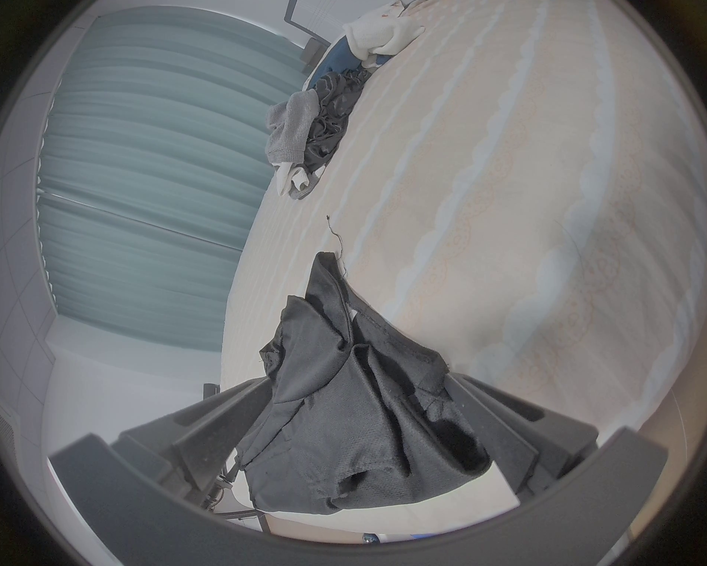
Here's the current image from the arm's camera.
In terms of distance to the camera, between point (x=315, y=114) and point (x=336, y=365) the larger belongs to point (x=315, y=114).
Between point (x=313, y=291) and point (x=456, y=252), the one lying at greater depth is point (x=313, y=291).
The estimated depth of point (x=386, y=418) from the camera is 10 centimetres.
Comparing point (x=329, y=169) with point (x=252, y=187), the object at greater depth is point (x=252, y=187).
